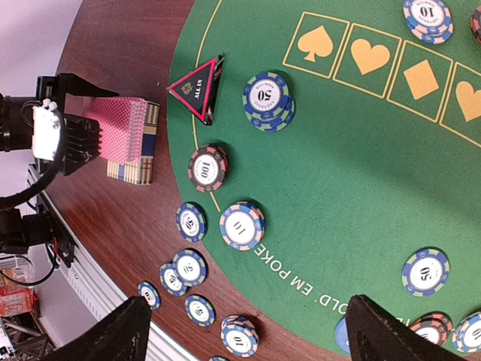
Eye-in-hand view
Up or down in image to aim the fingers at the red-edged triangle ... up
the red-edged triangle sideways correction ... 0.047 meters to the left
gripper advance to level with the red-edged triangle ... 0.179 meters
